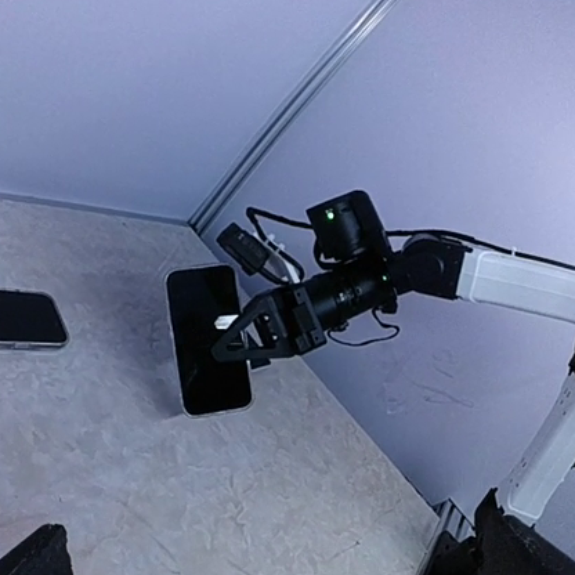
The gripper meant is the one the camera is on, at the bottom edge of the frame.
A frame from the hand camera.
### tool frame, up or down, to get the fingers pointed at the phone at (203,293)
Down.

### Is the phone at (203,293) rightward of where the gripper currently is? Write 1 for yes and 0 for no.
0

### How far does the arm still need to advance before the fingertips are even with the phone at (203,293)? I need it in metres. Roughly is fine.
Roughly 0.39 metres.

